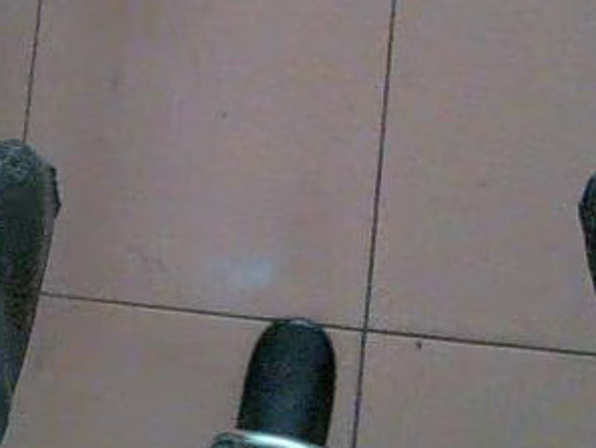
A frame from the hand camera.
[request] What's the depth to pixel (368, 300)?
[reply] Seen from the camera, pixel (368, 300) lies at a depth of 69.8 cm.
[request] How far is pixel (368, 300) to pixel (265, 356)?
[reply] The direct distance between pixel (368, 300) and pixel (265, 356) works out to 9.8 cm.
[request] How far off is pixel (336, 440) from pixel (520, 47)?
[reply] The segment joining pixel (520, 47) and pixel (336, 440) has a length of 36.6 cm.
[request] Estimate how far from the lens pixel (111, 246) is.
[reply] The camera sees pixel (111, 246) at a depth of 68.8 cm.
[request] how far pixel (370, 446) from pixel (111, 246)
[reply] The distance separating pixel (370, 446) and pixel (111, 246) is roughly 27.4 cm.
